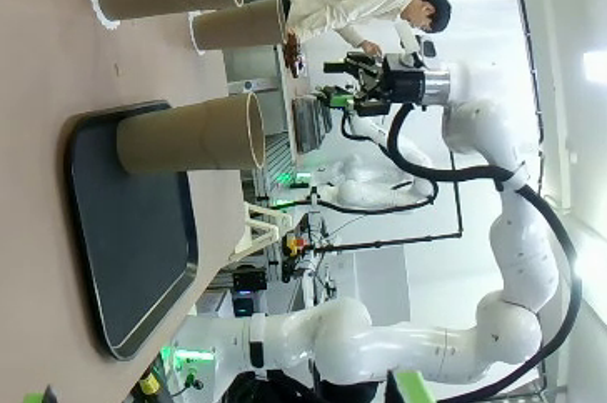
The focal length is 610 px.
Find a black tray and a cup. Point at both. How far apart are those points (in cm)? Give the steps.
Black tray: pixel (134, 222), depth ≈ 70.7 cm
Cup: pixel (209, 135), depth ≈ 63.7 cm
Difference across the image ≈ 13.3 cm
Depth difference = 70.7 - 63.7 = 7.0 cm
Distance = √(difference across the image² + depth difference²) = √(13.3² + 7.0²) = 15.0 cm
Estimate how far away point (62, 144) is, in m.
0.56
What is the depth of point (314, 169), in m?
3.03
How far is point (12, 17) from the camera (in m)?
0.49
